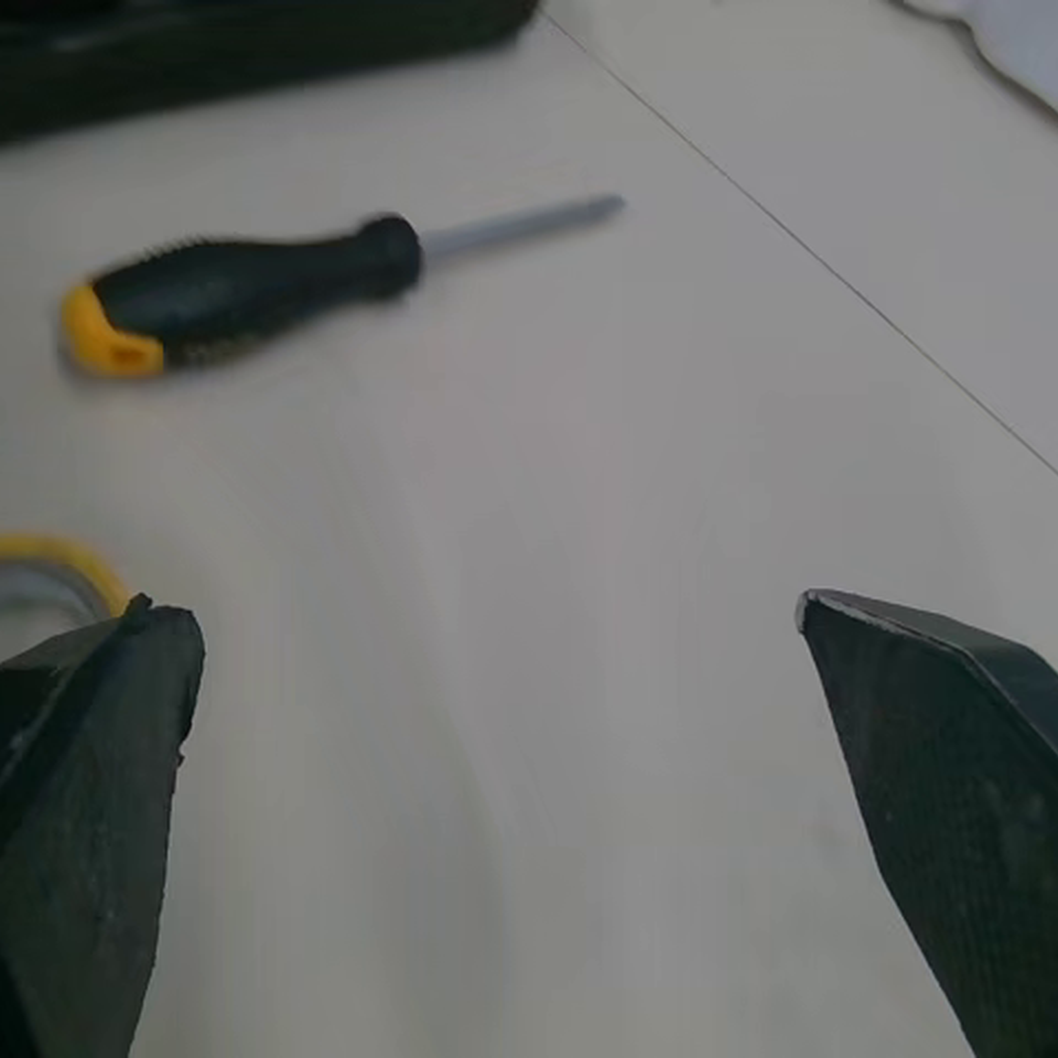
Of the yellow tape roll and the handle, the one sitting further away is the handle.
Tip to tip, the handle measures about 0.083 m.
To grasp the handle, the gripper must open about 0.022 m.
